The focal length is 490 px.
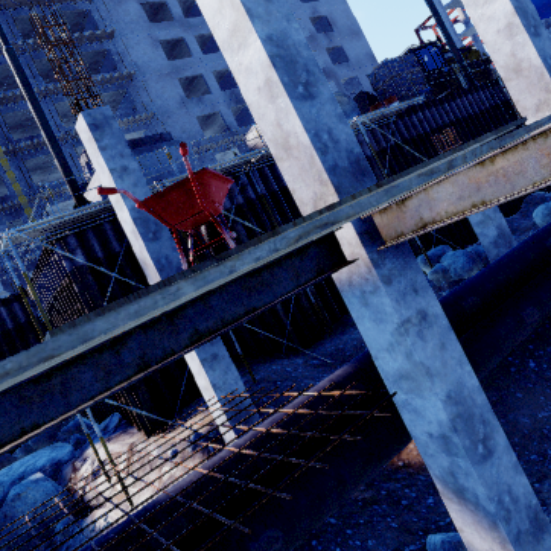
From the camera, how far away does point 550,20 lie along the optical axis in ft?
110

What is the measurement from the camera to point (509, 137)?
143 cm

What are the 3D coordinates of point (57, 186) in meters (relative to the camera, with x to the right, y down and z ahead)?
(-17.03, -6.96, 35.88)

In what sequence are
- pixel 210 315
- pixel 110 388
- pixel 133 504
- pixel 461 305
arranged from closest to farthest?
pixel 110 388 < pixel 210 315 < pixel 461 305 < pixel 133 504

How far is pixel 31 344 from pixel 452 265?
51.8 feet

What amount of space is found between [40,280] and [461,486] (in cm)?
1512

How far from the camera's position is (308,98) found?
500cm

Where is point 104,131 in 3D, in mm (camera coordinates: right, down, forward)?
(-3339, -2797, 9019)

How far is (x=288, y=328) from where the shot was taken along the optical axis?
15.5m

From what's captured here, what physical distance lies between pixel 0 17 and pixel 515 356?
143 feet

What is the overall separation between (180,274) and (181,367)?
1254 cm

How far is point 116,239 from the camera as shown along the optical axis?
13.3 m

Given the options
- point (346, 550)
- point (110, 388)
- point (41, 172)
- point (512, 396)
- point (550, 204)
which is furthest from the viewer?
point (41, 172)

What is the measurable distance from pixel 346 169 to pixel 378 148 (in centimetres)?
1585

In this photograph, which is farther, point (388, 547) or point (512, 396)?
point (512, 396)

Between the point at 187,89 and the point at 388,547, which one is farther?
the point at 187,89

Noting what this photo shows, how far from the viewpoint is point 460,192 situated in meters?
4.28

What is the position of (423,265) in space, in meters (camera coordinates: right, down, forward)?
(4.99, -0.39, 17.49)

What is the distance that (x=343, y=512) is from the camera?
25.7 ft

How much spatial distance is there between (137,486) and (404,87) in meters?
20.3

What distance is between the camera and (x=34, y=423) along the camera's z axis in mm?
3255

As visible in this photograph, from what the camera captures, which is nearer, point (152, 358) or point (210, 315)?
point (152, 358)

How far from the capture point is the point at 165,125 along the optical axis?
138 ft
